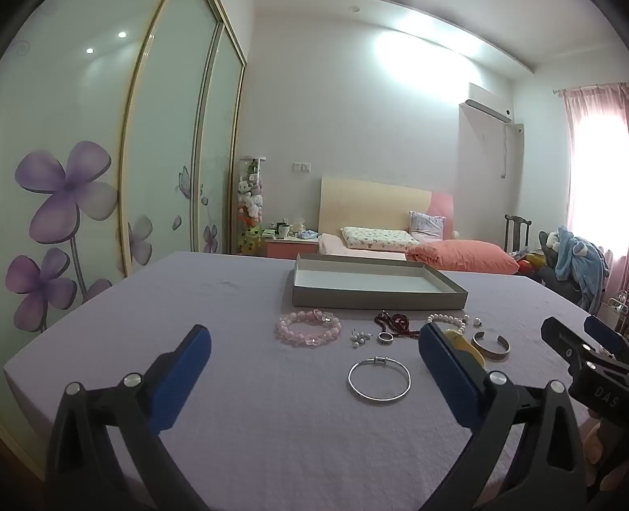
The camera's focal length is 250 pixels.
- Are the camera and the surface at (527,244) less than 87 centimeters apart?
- no
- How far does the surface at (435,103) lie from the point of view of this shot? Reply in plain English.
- The distance from the camera to the surface at (435,103) comes out to 220 centimeters.
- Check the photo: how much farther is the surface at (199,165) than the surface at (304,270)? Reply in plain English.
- From the viewpoint, the surface at (199,165) is farther than the surface at (304,270) by approximately 89 centimeters.
